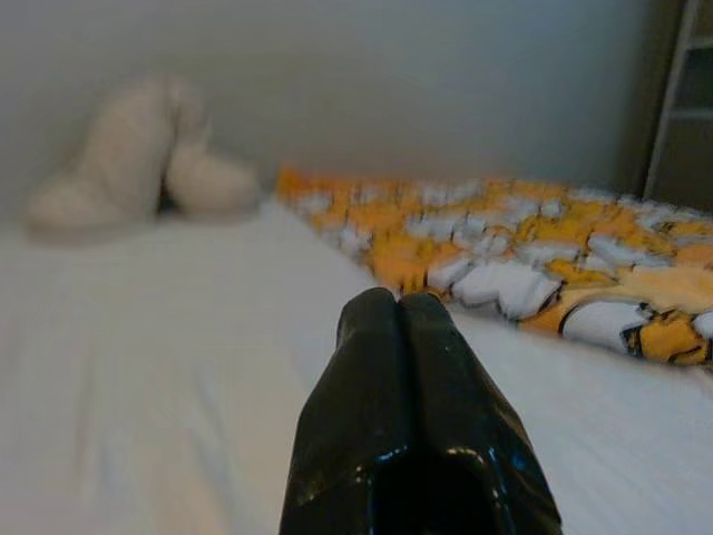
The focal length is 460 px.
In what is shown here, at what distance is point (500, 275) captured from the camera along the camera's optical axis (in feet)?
1.84

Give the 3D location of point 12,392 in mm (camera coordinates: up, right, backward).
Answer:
(-114, -323, -417)

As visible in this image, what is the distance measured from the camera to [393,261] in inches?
26.87

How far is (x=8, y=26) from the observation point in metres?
0.85

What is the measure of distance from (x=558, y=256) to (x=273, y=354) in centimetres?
48.5

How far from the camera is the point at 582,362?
47.3cm

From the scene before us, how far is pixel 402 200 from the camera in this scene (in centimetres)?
108.3

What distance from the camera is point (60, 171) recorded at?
35.91 inches

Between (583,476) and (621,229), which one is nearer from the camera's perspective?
(583,476)

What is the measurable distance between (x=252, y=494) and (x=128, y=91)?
0.86 metres

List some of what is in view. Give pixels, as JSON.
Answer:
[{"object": "shelf", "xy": [680, 100]}]

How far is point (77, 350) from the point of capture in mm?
487

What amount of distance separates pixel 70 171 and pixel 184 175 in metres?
0.21

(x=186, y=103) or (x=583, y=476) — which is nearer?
(x=583, y=476)

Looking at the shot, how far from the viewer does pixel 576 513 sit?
306 millimetres

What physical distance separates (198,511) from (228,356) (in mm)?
195

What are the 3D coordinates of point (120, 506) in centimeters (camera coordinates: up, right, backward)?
(-16.0, -16.3, -30.4)

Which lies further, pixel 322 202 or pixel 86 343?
pixel 322 202
